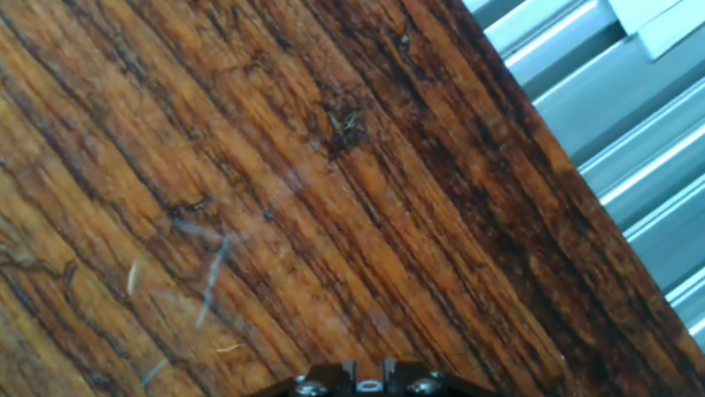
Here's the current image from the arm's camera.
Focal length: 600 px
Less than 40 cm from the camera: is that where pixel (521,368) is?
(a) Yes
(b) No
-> (a)
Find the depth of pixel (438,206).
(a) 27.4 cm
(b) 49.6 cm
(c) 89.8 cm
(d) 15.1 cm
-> (a)
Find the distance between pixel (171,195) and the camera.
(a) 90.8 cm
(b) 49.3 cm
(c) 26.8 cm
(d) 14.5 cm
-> (c)
